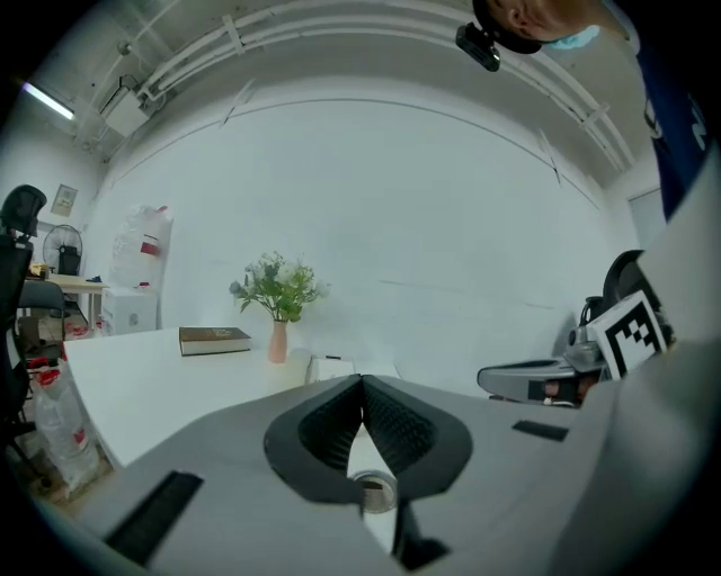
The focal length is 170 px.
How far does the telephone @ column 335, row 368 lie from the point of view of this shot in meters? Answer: Approx. 0.383 m
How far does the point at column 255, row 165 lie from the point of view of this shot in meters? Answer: Approx. 0.688 m
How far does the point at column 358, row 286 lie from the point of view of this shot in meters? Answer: Approx. 0.636 m
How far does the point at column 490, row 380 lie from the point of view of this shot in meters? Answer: Approx. 0.133 m
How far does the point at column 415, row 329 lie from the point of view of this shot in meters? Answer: Approx. 0.622 m
